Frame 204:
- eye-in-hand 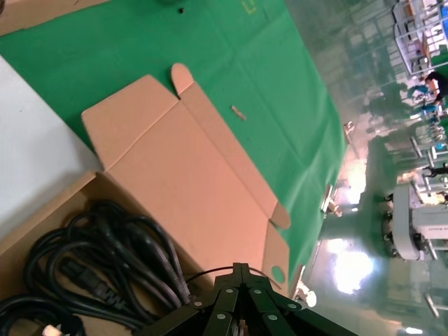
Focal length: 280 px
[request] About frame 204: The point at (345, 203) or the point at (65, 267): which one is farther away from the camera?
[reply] the point at (345, 203)
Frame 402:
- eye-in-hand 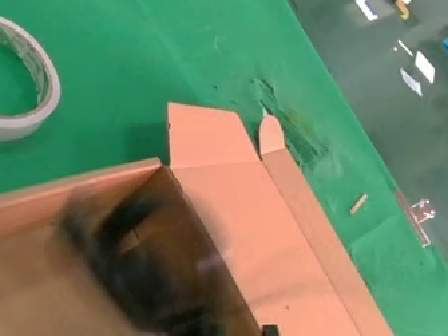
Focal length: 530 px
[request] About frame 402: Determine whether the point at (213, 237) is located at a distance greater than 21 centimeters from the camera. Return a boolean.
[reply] true
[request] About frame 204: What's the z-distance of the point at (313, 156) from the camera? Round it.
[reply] 60 centimeters
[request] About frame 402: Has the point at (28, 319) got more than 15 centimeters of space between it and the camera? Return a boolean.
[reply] true
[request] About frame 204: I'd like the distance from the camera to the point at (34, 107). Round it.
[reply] 24 centimeters
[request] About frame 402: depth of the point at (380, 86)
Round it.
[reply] 297 centimeters
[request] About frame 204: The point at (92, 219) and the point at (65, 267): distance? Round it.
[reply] 4 centimeters
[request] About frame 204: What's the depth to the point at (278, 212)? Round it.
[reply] 47 centimeters
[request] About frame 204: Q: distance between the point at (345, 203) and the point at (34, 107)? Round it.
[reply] 282 centimeters
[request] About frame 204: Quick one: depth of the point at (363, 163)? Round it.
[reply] 318 centimeters
